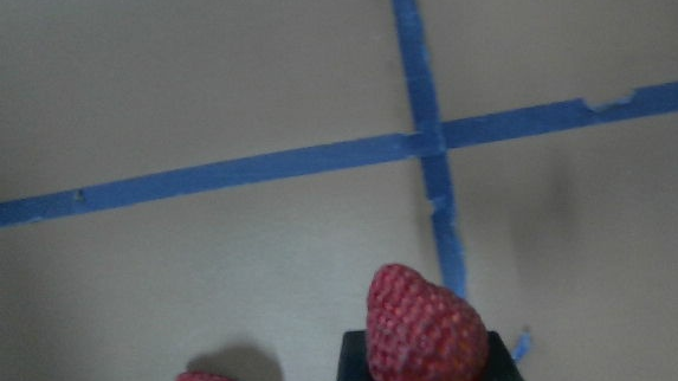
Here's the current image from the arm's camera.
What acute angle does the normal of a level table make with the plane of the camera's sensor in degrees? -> 76 deg.
